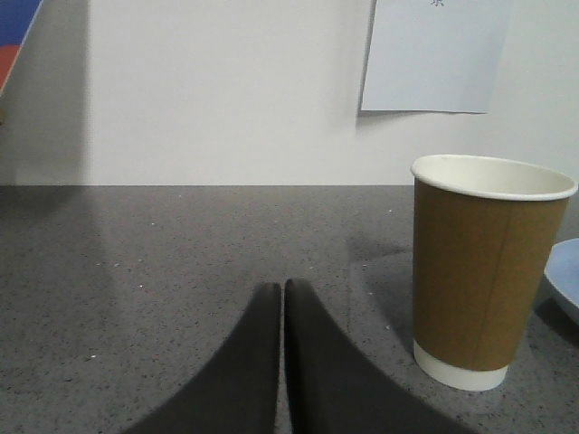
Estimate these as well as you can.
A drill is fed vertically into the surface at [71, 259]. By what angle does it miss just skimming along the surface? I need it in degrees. 90°
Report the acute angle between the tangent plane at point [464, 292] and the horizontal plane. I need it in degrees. 83°
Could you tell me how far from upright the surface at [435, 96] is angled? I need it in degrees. 1°
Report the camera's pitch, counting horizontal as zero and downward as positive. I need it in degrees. 20°
